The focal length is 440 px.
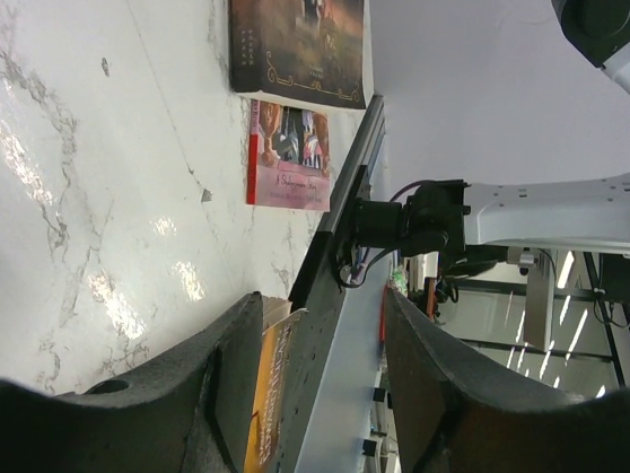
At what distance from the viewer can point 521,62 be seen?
2.263 ft

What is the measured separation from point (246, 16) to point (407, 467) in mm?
243

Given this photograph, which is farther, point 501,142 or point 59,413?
point 501,142

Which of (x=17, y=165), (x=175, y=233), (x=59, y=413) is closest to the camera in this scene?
(x=59, y=413)

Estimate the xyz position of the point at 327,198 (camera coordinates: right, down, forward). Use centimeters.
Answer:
(1.2, -3.5, 40.9)

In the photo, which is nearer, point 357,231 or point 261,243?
point 261,243

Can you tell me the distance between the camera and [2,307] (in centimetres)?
13.9

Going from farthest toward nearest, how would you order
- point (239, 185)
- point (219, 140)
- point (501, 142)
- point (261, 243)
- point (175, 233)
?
point (501, 142), point (261, 243), point (239, 185), point (219, 140), point (175, 233)

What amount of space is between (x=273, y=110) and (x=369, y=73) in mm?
403

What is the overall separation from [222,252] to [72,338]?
11.5cm

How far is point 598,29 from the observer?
33.4cm

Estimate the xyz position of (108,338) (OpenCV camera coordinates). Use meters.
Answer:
(-0.086, 0.042, 0.185)

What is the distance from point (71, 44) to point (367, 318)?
0.68 m

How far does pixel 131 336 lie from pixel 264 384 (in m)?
0.11

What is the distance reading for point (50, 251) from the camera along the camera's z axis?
0.15 metres

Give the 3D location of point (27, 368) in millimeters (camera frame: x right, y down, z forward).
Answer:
(-97, 45, 149)

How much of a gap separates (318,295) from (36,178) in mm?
345

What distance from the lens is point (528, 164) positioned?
31.40 inches

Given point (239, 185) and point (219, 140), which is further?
point (239, 185)

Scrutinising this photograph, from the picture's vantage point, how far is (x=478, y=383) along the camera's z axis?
0.07 metres

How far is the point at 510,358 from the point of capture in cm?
401.1

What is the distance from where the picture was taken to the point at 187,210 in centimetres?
23.3

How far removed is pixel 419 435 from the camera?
0.297 feet
